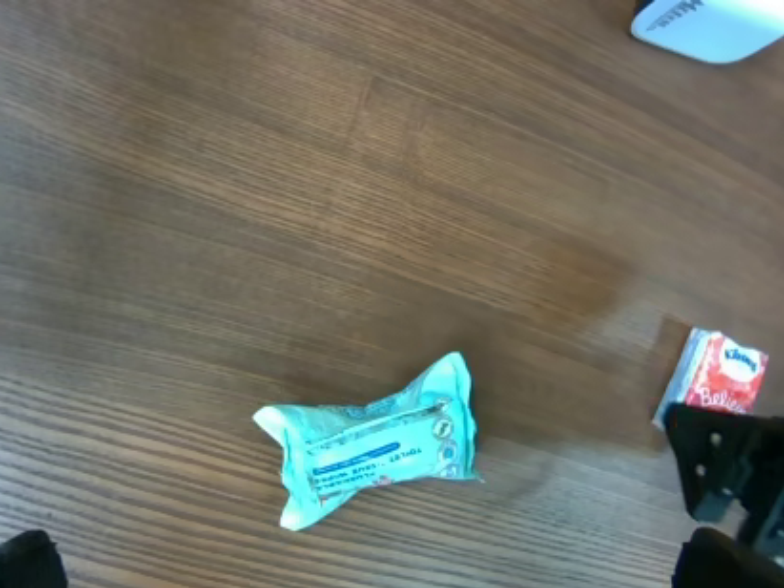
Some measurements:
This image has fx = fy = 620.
Operator: gripper to the teal packet at (395, 440): go left or go right? Answer in a sentence.
Robot: In this image, the teal packet at (395, 440) sits on the gripper's right.
Operator: how far do the fingers have to go forward to get to the teal packet at (395, 440)
(Unit: centimetres) A rough figure will do. Answer in a sentence.
Robot: In the pointing direction, the distance still to close between the jaws and the teal packet at (395, 440) is 21 cm.
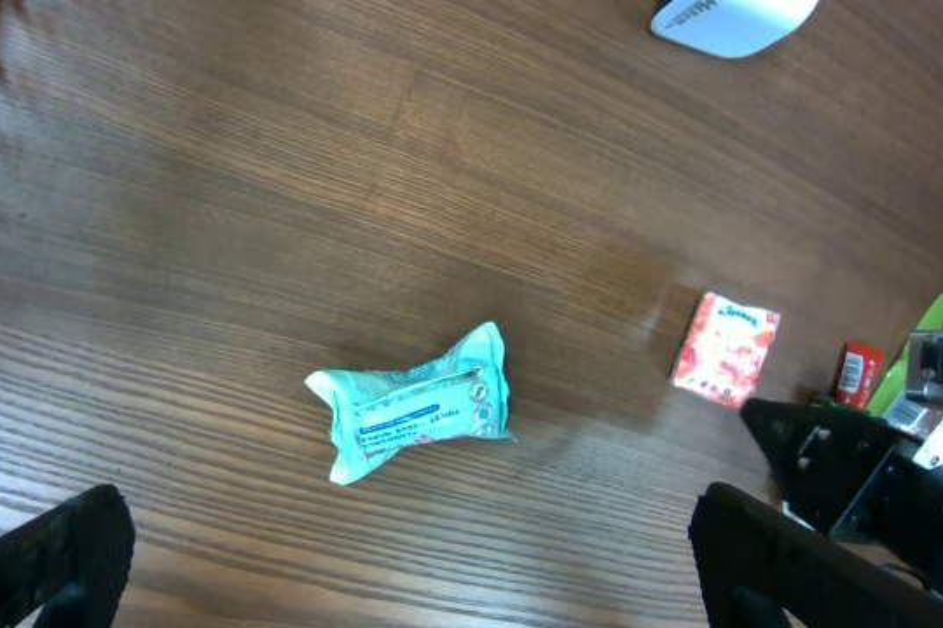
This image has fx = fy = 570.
Operator: gripper to the teal packet at (435, 402): go left or go right? Answer in a sentence.
Robot: In this image, the teal packet at (435, 402) sits on the gripper's right.
Operator: how far do the fingers have to go forward to get to the teal packet at (435, 402)
(Unit: centimetres) A rough figure will do. Answer in a sentence.
Robot: In the pointing direction, the distance still to close between the jaws and the teal packet at (435, 402) is 21 cm.
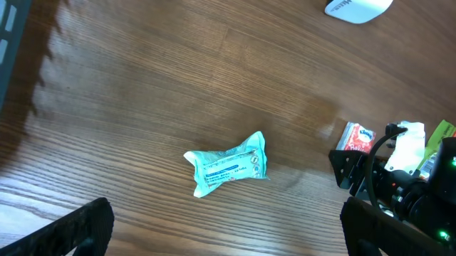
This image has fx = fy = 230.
Operator: gripper to the teal packet at (236, 163): go left or go right? Answer in a sentence.
Robot: In this image, the teal packet at (236, 163) sits on the gripper's right.
Operator: how far do the fingers have to go forward to get to the teal packet at (236, 163)
(Unit: centimetres) A rough figure will do. Answer in a sentence.
Robot: In the pointing direction, the distance still to close between the jaws and the teal packet at (236, 163) is 21 cm.
